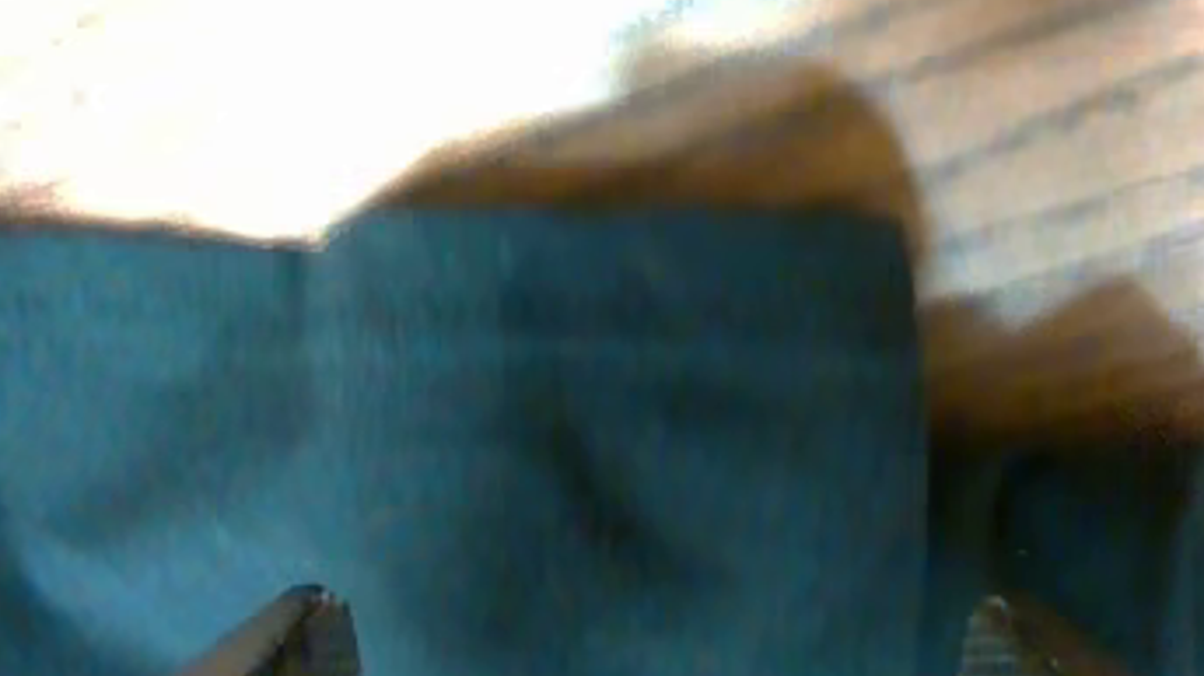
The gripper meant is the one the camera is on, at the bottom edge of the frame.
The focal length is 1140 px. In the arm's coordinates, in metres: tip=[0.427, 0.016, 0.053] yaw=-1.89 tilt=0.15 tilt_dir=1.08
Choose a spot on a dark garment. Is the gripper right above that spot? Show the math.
Dark garment: at (544, 429)
Where the gripper would land: (716, 363)
Offset right in the picture ≈ -0.021 m
Offset up in the picture ≈ -0.009 m
Picture right, in the arm's axes = (cos(yaw), sin(yaw)) = (cos(-1.89), sin(-1.89)) = (-0.314, -0.949)
Picture up, in the arm's axes = (-sin(yaw), cos(yaw)) = (0.949, -0.314)
Move = offset right × picture right + offset up × picture up = -0.021 × (-0.314, -0.949) + (-0.009) × (0.949, -0.314) = (-0.002, 0.023) m
Target = tip + move = (0.427, 0.016) + (-0.002, 0.023) = (0.425, 0.039) m
Distance to move = √((-0.002)² + 0.023²) = 0.023 m
Lined up (within 0.02 m)? 0.023 ≥ 0.02, so no
